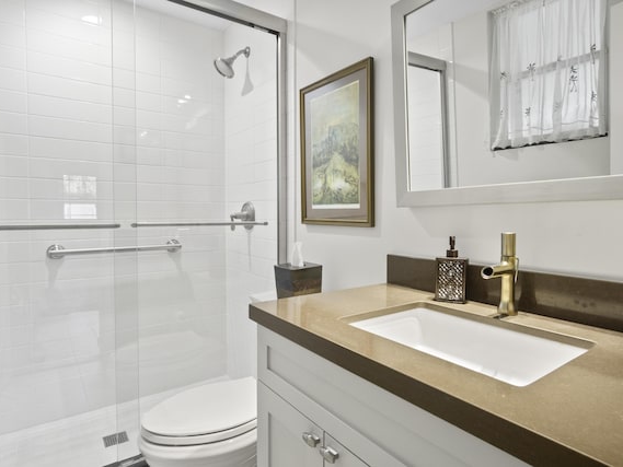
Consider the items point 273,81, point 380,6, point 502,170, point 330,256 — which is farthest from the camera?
point 273,81

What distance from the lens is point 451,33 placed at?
1.16 meters

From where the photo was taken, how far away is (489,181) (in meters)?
1.07

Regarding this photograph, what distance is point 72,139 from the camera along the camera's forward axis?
6.08ft

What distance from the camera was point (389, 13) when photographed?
138cm

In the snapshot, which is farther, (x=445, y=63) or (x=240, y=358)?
(x=240, y=358)

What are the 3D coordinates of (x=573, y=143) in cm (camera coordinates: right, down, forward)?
(61, -21, 90)

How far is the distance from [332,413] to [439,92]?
3.16 feet

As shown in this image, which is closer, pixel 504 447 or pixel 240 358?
pixel 504 447

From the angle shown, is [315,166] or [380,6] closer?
[380,6]

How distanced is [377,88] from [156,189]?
1.11 metres

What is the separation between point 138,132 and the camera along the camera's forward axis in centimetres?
183

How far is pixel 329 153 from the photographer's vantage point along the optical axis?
5.56ft

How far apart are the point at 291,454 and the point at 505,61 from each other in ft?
3.68

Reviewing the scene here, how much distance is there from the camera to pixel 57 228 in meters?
1.86

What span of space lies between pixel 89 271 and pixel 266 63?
4.43 feet

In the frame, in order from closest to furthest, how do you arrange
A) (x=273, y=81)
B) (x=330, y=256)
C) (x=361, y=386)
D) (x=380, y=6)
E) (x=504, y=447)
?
(x=504, y=447) < (x=361, y=386) < (x=380, y=6) < (x=330, y=256) < (x=273, y=81)

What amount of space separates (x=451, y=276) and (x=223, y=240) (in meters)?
1.28

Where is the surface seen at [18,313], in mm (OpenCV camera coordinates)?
(-1323, 361, 1834)

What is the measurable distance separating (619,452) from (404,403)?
285 millimetres

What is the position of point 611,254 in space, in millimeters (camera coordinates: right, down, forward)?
(656, 46, 842)

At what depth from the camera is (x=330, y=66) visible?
1703 millimetres

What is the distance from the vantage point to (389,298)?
45.3 inches
